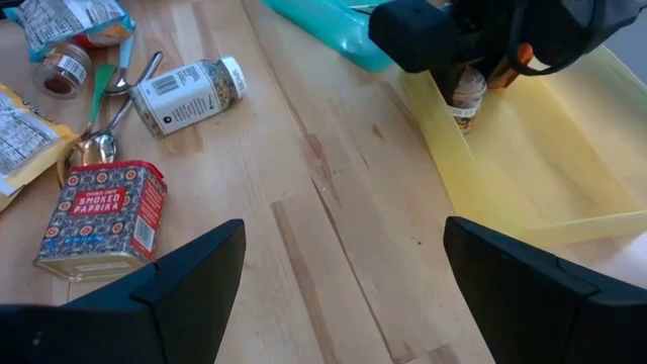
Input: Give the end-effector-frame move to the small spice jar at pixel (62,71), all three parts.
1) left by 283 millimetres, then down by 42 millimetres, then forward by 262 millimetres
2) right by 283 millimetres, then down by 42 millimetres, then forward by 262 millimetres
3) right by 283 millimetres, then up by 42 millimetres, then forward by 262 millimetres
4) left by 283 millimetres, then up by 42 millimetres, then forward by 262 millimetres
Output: 4)
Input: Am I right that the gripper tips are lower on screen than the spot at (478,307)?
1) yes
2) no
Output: 2)
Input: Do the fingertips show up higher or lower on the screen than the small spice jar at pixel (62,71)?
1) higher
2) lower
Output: 2)
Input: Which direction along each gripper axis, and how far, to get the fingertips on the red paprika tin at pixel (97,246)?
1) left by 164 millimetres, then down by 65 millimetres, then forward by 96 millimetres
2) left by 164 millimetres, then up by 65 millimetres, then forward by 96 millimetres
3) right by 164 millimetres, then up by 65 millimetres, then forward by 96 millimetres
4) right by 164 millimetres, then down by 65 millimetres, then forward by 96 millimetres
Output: 1)
